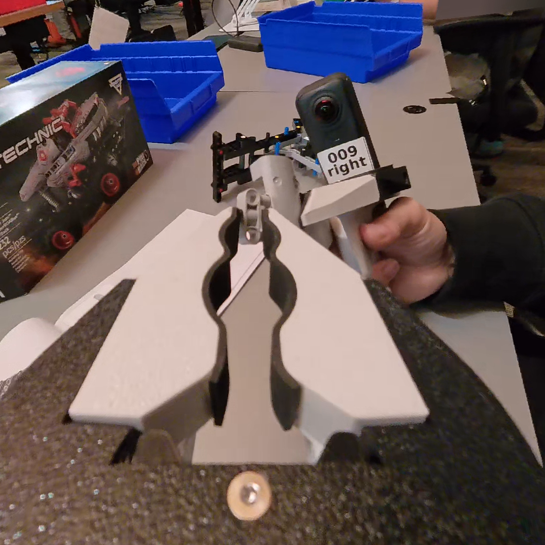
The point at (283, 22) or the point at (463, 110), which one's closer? Pretty sure it's the point at (283, 22).
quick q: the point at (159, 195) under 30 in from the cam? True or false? true
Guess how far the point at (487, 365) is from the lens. 10.5 in, roughly.
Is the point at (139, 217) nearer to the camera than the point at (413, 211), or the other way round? The point at (413, 211) sits closer.
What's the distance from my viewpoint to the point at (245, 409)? The depth is 9.9 in.
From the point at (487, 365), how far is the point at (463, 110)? Estimated: 43.0 in.
